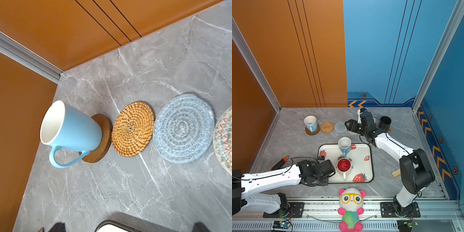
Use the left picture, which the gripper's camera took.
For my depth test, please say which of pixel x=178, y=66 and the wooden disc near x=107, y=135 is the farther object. the wooden disc near x=107, y=135
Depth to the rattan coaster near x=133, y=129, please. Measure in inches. 14.3 in.
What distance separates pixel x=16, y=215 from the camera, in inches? Depth: 24.9 in.
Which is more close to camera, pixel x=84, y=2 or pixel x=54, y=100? That would be pixel x=84, y=2.
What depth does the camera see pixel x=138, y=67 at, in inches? Roughly 16.8 in.
